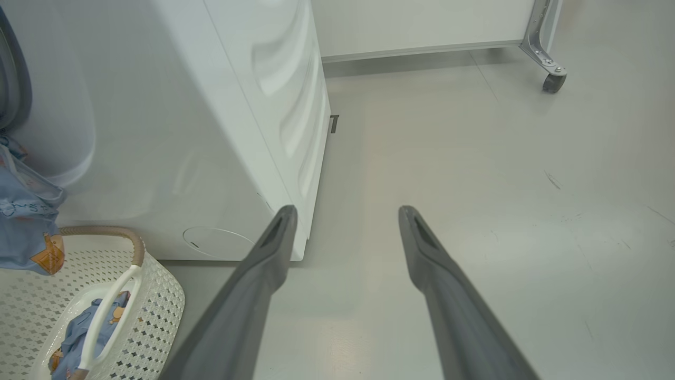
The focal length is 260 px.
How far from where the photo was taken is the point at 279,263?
0.089 meters

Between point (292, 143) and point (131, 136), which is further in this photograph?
point (292, 143)

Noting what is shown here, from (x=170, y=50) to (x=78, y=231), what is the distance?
37.6cm

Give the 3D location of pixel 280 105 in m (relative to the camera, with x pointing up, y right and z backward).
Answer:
(0.145, -0.076, -0.358)

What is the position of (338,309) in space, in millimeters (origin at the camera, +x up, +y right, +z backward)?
(-158, 5, -414)

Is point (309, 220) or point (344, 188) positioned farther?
point (344, 188)

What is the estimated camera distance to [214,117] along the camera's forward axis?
21.9cm

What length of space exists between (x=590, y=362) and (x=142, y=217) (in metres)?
0.626

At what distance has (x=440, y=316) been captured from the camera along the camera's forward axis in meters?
0.071

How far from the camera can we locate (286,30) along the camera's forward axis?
0.385 m

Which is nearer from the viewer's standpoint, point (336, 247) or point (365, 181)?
point (336, 247)

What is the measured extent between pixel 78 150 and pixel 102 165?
4.5cm

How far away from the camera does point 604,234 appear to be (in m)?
0.420

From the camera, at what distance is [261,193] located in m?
0.299

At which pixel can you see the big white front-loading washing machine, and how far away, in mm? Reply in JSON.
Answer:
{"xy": [211, 132], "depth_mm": 232}

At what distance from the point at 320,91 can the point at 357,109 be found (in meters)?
0.202

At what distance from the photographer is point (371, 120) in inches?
29.91

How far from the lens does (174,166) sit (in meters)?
0.269
